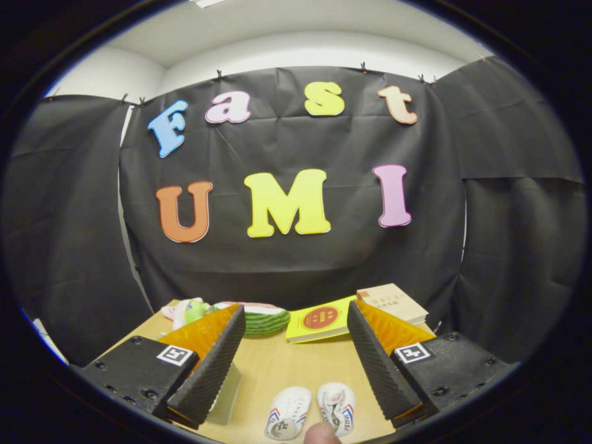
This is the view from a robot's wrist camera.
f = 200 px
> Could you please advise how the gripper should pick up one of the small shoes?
Gently, by its sides
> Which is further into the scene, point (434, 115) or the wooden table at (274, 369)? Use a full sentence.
Of point (434, 115) and the wooden table at (274, 369), the camera is farther from point (434, 115).
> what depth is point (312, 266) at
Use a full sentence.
The distance between the camera and point (312, 266) comes out to 83.0 cm.
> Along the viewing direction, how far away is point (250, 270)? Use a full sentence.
Relative to the camera, point (250, 270) sits at a depth of 84.1 cm.
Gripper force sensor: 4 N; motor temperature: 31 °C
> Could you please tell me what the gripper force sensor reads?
The gripper force sensor reads 4 N.
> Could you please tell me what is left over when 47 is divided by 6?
The remainder is 5.
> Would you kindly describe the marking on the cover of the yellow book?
It has a red round design on its cover.
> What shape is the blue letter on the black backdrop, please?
A capital letter F
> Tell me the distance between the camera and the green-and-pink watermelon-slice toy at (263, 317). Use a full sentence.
The estimated depth of the green-and-pink watermelon-slice toy at (263, 317) from the camera is 59.0 cm.
